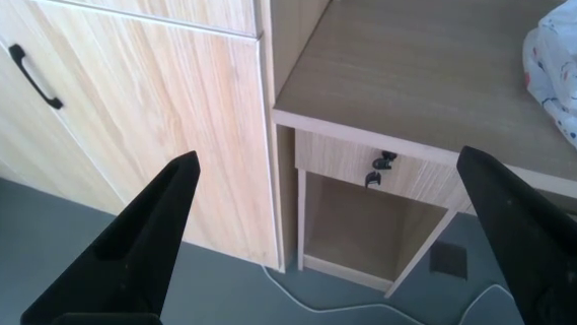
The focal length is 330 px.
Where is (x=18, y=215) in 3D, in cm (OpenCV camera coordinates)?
(-94.5, 18.7, 117.5)

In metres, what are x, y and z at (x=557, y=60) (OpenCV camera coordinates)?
(0.356, -0.135, 0.433)

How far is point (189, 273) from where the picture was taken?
1.024m

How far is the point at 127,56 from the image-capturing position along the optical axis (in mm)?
465

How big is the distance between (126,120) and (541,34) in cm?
66.4

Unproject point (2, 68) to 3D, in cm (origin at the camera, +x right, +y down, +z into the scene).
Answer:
(-49.0, -16.1, 58.6)

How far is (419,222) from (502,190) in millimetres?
730

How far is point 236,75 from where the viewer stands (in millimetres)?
433

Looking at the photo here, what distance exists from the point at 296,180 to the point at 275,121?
248 mm

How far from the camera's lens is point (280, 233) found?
77.8 centimetres

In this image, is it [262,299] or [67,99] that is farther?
[262,299]

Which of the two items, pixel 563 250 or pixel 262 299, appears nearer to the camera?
pixel 563 250

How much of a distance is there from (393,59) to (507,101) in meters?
0.178

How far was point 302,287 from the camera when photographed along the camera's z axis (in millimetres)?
995

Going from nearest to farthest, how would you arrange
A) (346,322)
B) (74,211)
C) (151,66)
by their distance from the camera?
1. (151,66)
2. (346,322)
3. (74,211)

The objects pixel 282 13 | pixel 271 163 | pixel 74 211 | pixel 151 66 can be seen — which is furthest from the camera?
pixel 74 211

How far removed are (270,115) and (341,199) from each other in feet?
1.995

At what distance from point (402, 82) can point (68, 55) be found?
0.498 metres

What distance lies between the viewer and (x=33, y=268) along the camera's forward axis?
1057mm

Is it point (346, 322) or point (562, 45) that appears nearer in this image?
point (562, 45)

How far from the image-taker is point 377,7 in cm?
63.4

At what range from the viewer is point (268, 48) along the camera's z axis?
0.408 metres

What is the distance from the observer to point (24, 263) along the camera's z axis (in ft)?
3.506
